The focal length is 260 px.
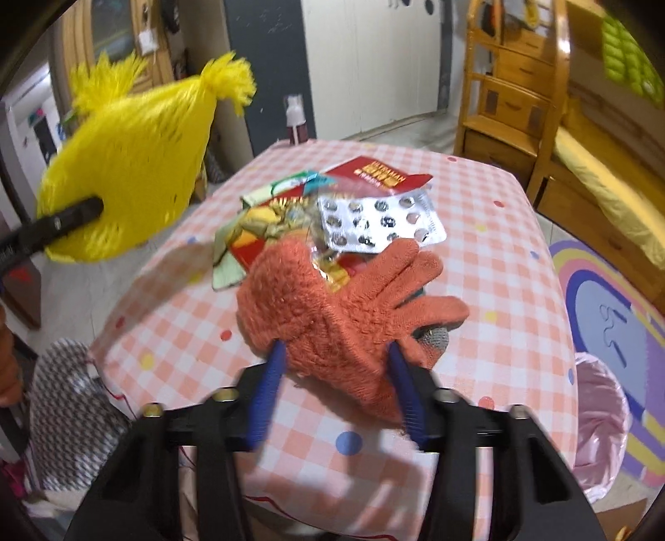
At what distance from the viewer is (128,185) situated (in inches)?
4.42

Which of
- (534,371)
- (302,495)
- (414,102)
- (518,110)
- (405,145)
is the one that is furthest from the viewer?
(414,102)

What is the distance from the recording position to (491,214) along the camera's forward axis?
25.0cm

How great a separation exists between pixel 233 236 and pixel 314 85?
1202 mm

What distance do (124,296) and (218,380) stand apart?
17.0 cm

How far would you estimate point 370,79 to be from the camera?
3.859ft

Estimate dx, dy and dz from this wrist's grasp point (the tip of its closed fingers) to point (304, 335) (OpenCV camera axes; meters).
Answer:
(-0.018, -0.009, 0.004)

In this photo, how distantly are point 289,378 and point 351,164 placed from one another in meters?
0.211

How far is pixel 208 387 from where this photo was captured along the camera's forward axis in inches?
5.88

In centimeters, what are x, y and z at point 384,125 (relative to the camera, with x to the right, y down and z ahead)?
(33.5, -109.8, 151.9)

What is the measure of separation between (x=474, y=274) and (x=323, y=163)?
10.21 inches

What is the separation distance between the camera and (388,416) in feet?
0.399

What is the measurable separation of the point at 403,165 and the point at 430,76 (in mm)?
2082

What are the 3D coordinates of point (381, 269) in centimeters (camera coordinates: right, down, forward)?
(2.9, -0.9, 16.0)

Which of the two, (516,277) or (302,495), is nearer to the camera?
(302,495)

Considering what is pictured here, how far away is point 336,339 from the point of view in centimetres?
12.3

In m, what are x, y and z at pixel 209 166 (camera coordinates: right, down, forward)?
(-0.688, -0.633, 1.165)

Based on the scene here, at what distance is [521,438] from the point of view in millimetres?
48

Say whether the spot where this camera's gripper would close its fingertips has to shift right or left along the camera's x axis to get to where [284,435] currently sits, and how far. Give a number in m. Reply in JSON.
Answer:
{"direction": "left", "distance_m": 0.031}

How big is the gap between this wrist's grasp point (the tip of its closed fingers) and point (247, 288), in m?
0.073

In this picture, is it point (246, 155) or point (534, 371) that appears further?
point (246, 155)

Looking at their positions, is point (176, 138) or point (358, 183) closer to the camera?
point (176, 138)

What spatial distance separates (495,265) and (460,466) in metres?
0.203

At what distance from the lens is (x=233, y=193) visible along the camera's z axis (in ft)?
1.018

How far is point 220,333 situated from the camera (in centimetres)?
17.7

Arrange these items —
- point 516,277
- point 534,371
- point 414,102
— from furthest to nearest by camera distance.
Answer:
point 414,102 > point 516,277 > point 534,371

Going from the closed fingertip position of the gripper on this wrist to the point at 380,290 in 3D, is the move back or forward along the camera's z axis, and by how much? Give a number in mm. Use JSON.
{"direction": "forward", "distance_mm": 28}
